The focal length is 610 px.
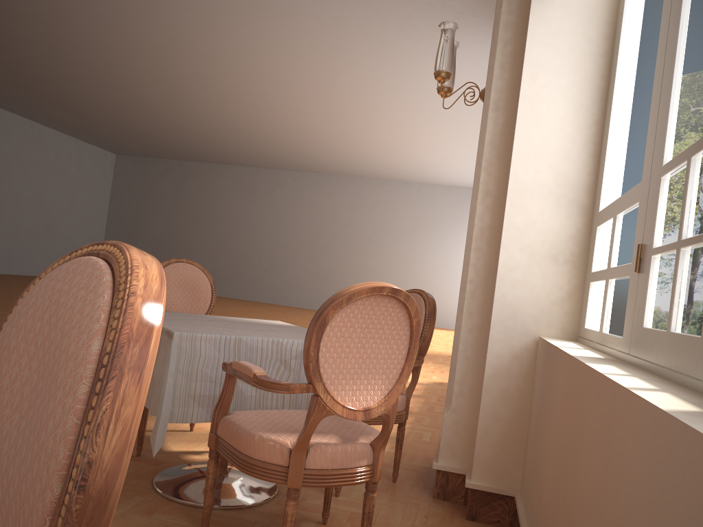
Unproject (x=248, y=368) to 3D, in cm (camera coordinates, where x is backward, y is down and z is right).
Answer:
(-186, 30, -31)

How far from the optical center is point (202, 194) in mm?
18654

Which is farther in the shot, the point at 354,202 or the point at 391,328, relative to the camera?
the point at 354,202

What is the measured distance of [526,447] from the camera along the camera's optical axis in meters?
2.44

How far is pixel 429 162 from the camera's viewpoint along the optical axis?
1445cm

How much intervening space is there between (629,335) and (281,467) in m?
1.05

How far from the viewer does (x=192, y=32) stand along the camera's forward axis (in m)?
8.24

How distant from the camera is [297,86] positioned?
9999 mm

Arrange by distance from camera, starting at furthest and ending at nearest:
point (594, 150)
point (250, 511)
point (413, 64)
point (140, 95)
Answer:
point (140, 95)
point (413, 64)
point (594, 150)
point (250, 511)

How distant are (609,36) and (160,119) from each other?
1261 centimetres

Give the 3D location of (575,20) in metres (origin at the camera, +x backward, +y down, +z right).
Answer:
(-2.54, -1.04, 0.93)

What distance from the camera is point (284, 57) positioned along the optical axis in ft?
28.6

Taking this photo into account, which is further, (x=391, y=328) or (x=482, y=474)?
(x=482, y=474)

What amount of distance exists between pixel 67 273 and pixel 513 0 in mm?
2598

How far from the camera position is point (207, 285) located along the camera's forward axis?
3373 millimetres

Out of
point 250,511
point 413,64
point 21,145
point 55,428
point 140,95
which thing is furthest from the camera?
point 21,145

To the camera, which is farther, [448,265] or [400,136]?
[448,265]

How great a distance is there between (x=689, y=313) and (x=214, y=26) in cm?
784

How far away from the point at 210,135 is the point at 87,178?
5680 millimetres

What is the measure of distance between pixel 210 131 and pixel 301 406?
12857 mm

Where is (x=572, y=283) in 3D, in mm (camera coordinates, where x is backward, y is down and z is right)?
(-2492, 50, 906)

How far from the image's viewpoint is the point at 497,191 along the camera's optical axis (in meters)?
2.75

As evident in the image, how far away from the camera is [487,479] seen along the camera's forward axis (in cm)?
252
